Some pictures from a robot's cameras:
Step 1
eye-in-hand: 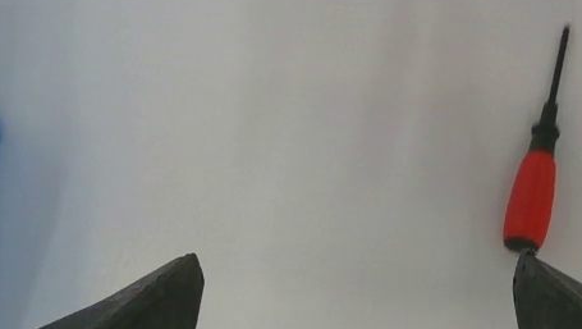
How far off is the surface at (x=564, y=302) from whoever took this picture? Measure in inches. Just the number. 4
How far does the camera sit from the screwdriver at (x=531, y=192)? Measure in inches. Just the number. 11
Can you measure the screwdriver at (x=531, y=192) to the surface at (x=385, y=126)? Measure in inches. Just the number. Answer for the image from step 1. 4
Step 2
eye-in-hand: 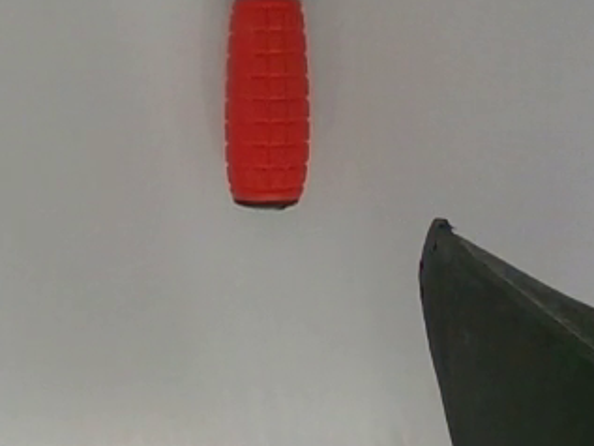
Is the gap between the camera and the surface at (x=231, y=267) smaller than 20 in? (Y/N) Y
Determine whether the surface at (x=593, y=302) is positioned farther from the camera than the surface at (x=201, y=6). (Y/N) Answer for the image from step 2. Y
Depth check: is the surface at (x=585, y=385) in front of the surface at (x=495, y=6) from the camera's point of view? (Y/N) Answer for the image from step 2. Y
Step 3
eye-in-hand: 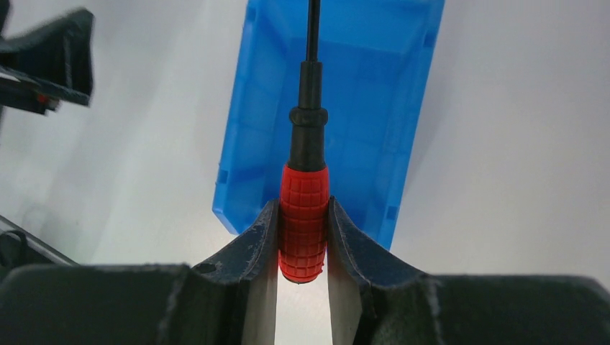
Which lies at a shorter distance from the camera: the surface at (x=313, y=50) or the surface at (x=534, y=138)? surface at (x=313, y=50)
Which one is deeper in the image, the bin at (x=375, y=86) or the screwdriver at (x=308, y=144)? bin
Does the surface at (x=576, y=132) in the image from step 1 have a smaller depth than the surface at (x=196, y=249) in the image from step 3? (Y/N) Y
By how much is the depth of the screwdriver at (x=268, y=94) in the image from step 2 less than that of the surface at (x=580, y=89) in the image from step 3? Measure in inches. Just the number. 4
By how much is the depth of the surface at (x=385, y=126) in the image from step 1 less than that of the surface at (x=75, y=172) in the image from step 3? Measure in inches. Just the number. 3
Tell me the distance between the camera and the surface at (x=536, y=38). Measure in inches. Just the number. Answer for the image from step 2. 9
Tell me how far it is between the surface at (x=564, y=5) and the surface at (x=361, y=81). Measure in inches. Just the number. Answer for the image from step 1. 6
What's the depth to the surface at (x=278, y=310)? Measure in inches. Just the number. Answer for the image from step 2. 10
